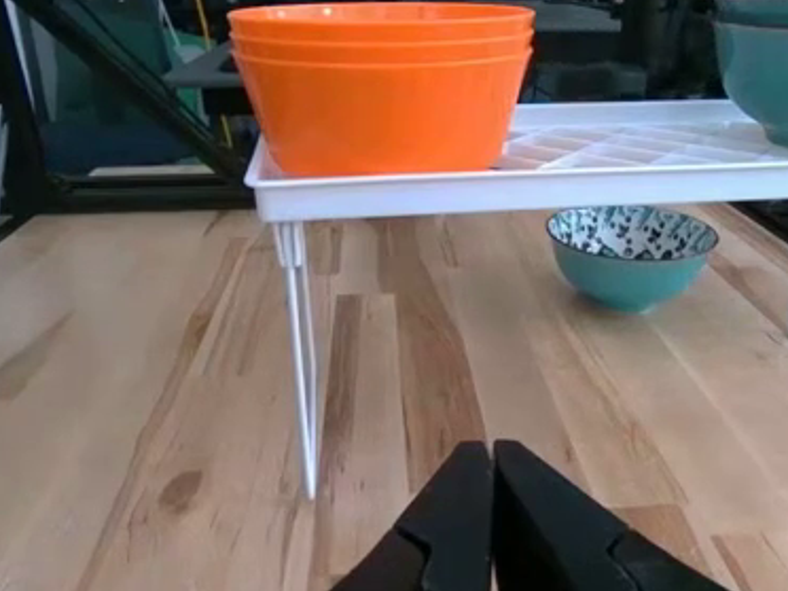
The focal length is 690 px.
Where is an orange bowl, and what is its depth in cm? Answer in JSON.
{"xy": [354, 117], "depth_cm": 25.8}
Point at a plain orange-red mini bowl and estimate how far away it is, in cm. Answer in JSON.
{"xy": [452, 51], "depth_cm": 25.2}
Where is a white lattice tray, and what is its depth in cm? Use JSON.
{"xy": [645, 170], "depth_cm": 27.0}
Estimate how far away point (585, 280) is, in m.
0.485
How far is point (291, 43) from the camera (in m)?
0.246
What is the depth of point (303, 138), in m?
0.266
